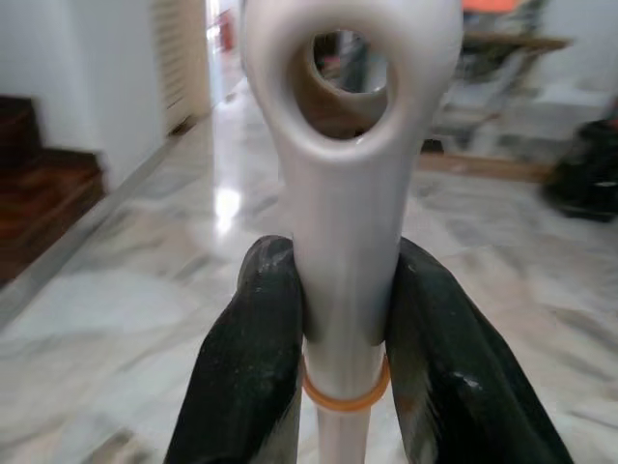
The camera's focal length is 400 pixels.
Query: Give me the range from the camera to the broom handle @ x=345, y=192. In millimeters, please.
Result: 63
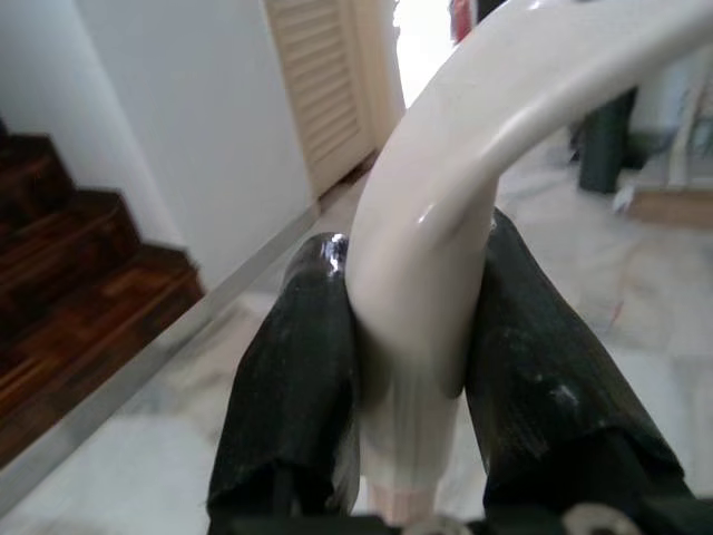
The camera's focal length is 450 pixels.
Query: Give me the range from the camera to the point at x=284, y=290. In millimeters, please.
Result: 74
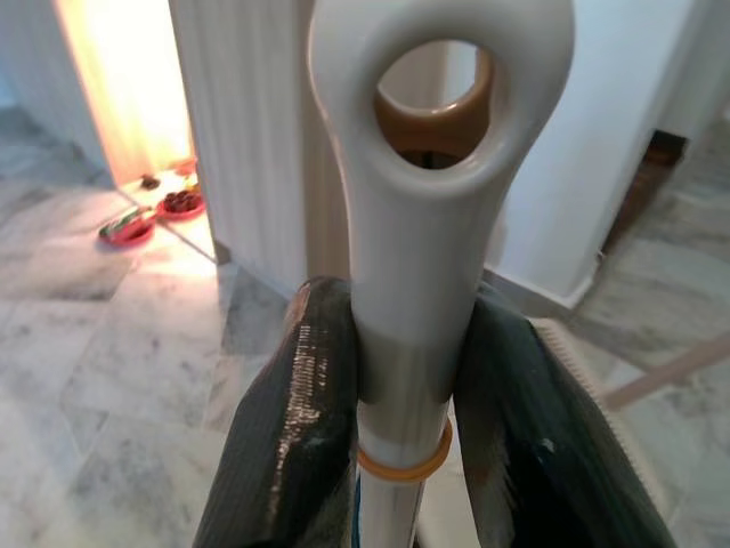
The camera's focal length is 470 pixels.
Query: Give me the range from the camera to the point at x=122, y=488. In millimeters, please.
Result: 811
